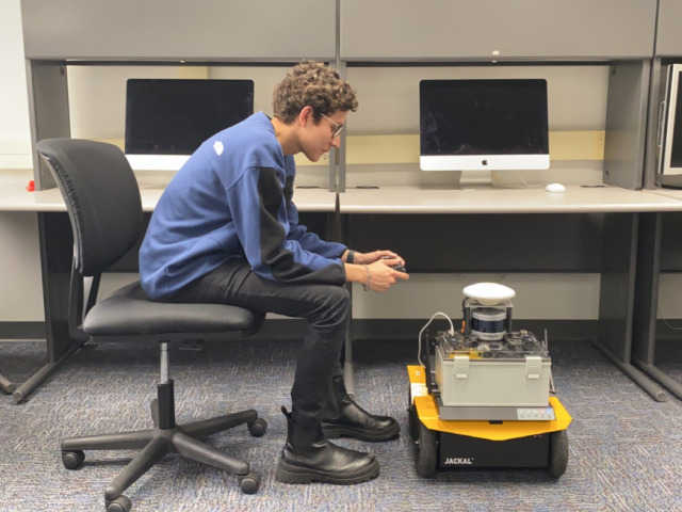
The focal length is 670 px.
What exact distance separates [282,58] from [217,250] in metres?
1.04

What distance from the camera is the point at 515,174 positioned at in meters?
2.73

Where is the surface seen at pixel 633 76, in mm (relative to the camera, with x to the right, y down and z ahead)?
(1080, -663, 2457)

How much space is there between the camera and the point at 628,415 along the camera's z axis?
208 cm

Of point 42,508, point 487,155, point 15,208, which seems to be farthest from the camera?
point 487,155

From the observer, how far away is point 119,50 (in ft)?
7.75

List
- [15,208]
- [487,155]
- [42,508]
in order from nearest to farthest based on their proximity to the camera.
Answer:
[42,508] → [15,208] → [487,155]

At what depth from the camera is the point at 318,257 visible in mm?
1606

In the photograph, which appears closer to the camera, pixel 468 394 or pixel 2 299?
pixel 468 394

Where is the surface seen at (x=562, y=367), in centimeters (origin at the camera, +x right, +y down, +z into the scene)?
(83, 42, 250)

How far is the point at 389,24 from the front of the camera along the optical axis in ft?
7.64

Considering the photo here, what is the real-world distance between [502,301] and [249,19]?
134 centimetres

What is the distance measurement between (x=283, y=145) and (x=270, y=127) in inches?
3.1

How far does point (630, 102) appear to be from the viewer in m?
2.48

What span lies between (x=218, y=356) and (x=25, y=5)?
1.45 m

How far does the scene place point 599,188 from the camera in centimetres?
256

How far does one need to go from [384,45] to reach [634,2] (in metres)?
0.89

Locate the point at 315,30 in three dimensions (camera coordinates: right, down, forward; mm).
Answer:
(-88, -791, 2336)

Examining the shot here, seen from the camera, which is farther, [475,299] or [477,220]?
[477,220]

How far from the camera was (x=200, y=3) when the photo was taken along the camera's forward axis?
7.65 ft

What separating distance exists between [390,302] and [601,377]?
0.88 meters

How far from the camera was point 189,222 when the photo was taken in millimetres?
1588

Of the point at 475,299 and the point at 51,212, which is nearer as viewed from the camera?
the point at 475,299
